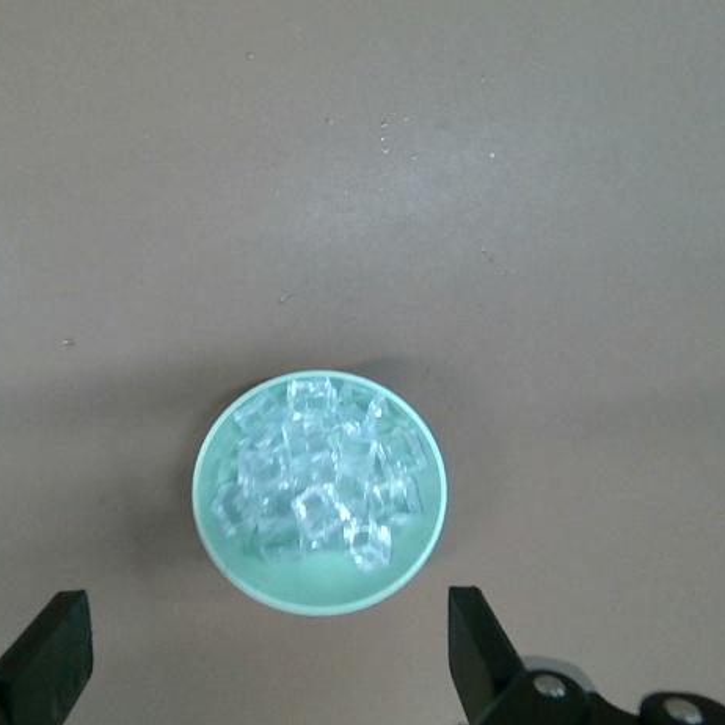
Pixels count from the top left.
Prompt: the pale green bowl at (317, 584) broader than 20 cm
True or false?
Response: false

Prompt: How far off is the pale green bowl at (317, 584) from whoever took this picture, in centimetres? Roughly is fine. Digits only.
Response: 34

